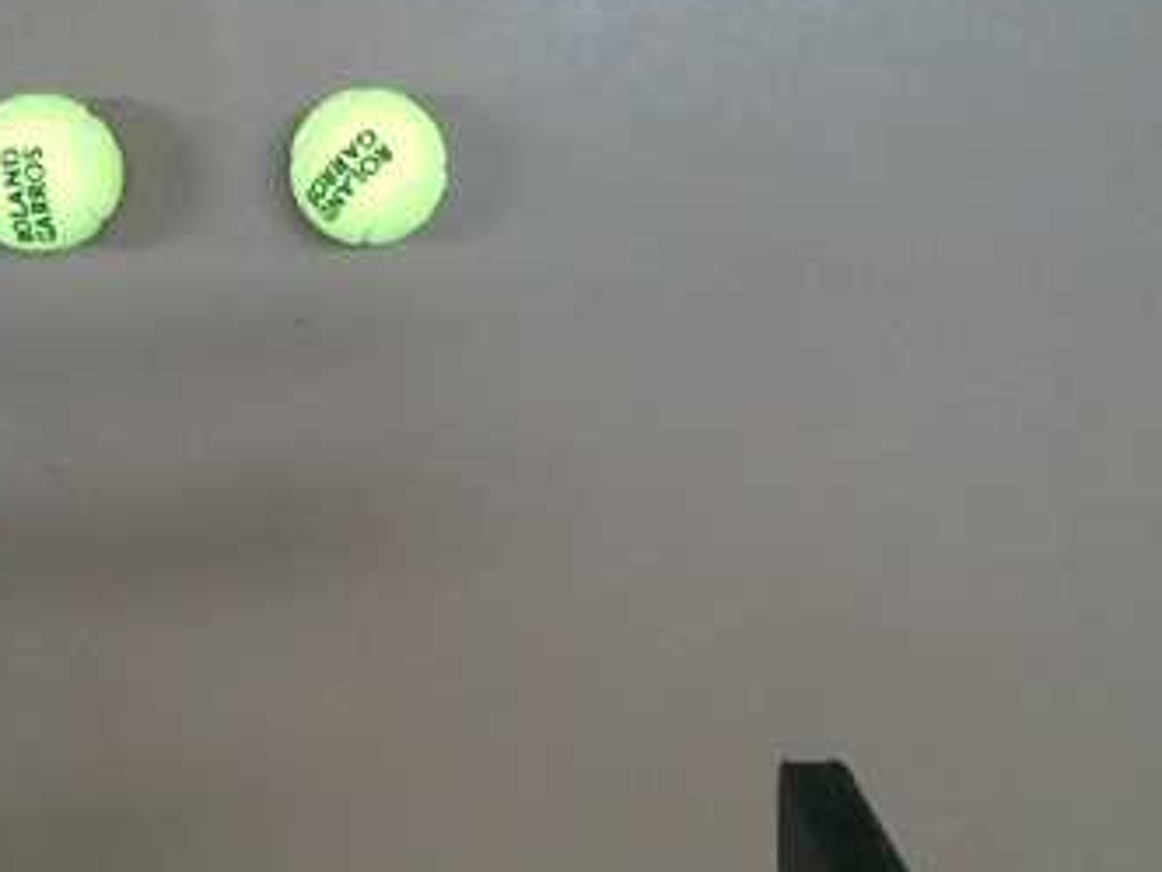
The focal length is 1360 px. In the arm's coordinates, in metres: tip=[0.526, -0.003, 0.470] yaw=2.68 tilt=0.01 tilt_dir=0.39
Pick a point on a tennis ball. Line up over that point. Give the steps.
Tennis ball: at (365, 148)
Where the gripper would land: (444, 298)
Offset right in the picture ≈ -0.031 m
Offset up in the picture ≈ 0.072 m
Picture right, in the arm's axes = (cos(yaw), sin(yaw)) = (cos(2.68), sin(2.68)) = (-0.895, 0.445)
Picture up, in the arm's axes = (-sin(yaw), cos(yaw)) = (-0.445, -0.895)
Move = offset right × picture right + offset up × picture up = -0.031 × (-0.895, 0.445) + 0.072 × (-0.445, -0.895) = (-0.004, -0.078) m
Goal = tip + move = (0.526, -0.003) + (-0.004, -0.078) = (0.522, -0.081) m
Length of the move = √((-0.004)² + (-0.078)²) = 0.078 m
Lined up already (within 0.02 m)? 0.078 ≥ 0.02, so no
